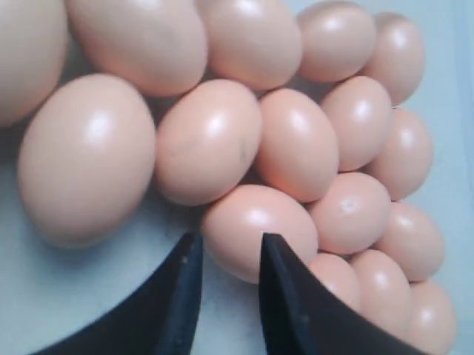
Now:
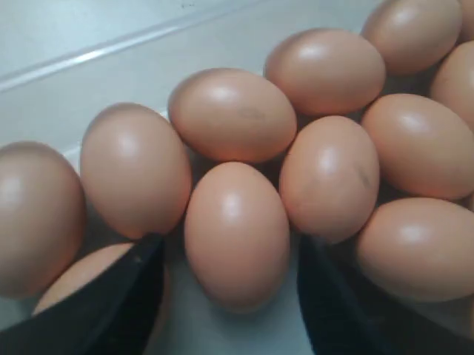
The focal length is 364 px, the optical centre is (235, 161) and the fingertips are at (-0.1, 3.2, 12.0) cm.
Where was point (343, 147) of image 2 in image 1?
[236, 116]
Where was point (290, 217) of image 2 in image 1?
[158, 164]
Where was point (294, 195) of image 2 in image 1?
[171, 143]
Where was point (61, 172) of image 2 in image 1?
out of view
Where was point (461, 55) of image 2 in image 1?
[356, 85]
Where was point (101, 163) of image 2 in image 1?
out of view
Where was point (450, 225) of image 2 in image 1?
[291, 220]
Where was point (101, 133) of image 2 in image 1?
out of view
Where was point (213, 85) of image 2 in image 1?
out of view
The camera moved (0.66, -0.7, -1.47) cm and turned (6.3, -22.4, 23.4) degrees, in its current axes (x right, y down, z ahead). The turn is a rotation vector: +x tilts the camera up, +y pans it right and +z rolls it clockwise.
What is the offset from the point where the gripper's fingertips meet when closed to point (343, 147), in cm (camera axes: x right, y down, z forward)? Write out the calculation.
Same point in image 1: (236, 116)
Lens distortion: small
Without the rotation = (236, 116) rotated by (-6.3, 22.4, -23.4) degrees = (370, 127)
Disparity in x = 370 − 343 = 27 px
Pixels from centre = 370 − 235 = 135 px
Depth = (focal length × move right − pixels from centre × move ahead) ÷ disparity = (364 × 0.66 − 135 × (-1.47)) ÷ 27 = (240.24 − (-198.45)) ÷ 27 = 438.69 ÷ 27 = 16.2 cm
Right of the camera = (x − centre x) × depth ÷ focal length = (343 − 235) × 16.2 ÷ 364 = 4.8 cm
Down from the camera = (y − centre y) × depth ÷ focal length = (147 − 161) × 16.2 ÷ 364 = -0.6 cm
From the fingertips = (right, down, depth) − fingertips = (4.8, -0.6, 16.2) − (-0.1, 3.2, 12.0) = (4.9, -3.8, 4.2) cm
Would closing now pinch that exact spot? no
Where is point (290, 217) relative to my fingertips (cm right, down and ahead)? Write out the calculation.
Same point in image 1: (158, 164)
Lens distortion: small
Without the rotation = (158, 164) rotated by (-6.3, 22.4, -23.4) degrees = (314, 205)
Disparity in x = 314 − 290 = 24 px
Pixels from centre = 314 − 235 = 79 px
Depth = (focal length × move right − pixels from centre × move ahead) ÷ disparity = (364 × 0.66 − 79 × (-1.47)) ÷ 24 = (240.24 − (-116.13)) ÷ 24 = 356.37 ÷ 24 = 14.8 cm
Right of the camera = (x − centre x) × depth ÷ focal length = (290 − 235) × 14.8 ÷ 364 = 2.2 cm
Down from the camera = (y − centre y) × depth ÷ focal length = (217 − 161) × 14.8 ÷ 364 = 2.3 cm
From the fingertips = (right, down, depth) − fingertips = (2.2, 2.3, 14.8) − (-0.1, 3.2, 12.0) = (2.3, -0.9, 2.8) cm
Would closing now pinch that exact spot? no
